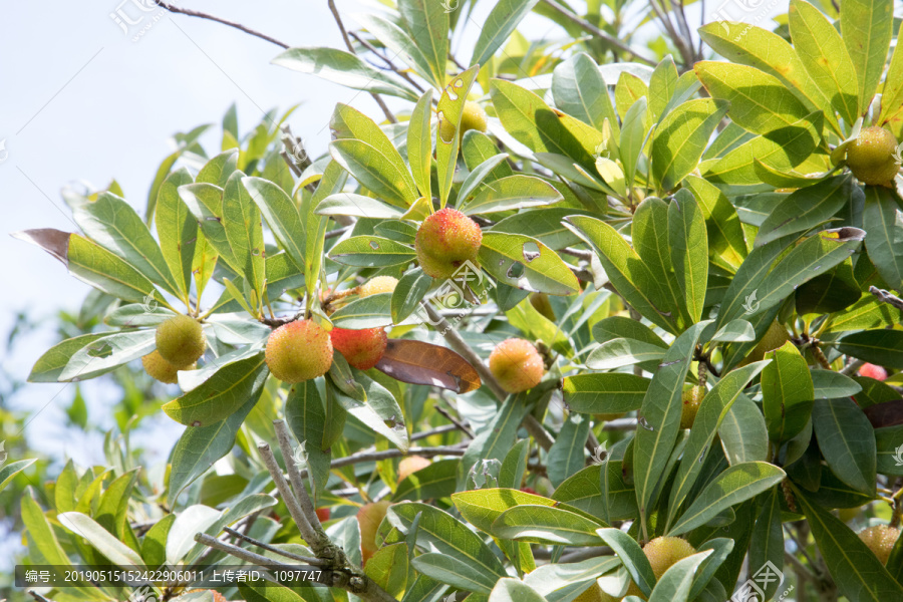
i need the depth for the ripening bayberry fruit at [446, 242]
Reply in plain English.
24.0 cm, roughly.
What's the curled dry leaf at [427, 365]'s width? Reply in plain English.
Maybe 1.1 cm.
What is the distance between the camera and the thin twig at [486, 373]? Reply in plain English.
Close to 30.5 cm.
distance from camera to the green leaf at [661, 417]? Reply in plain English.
23.2 cm or so.
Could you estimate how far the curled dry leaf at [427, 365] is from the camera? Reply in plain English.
I'd estimate 27.7 cm.
